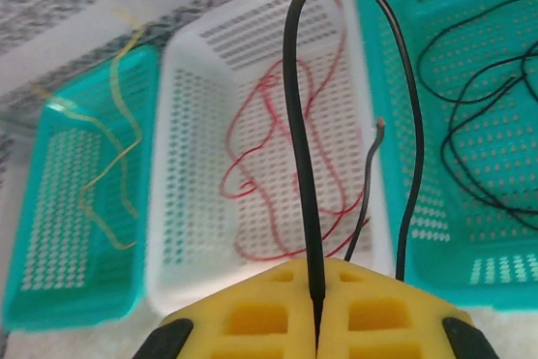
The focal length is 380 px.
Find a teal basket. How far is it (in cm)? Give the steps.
Position in the image: (70, 280)
Endpoints: (71, 326), (89, 72)
Span in the image = sqrt((89 - 71)^2 + (326 - 72)^2) = 255 px
Physical span ≈ 35.3 cm
Distance from the camera = focal length * physical span / span in the image = 380 * 35.3 / 255 = 52.6 cm
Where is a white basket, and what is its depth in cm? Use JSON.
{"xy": [216, 61], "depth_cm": 53.7}
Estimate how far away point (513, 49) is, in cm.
39.2
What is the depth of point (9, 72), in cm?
64.1
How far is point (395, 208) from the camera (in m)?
0.30
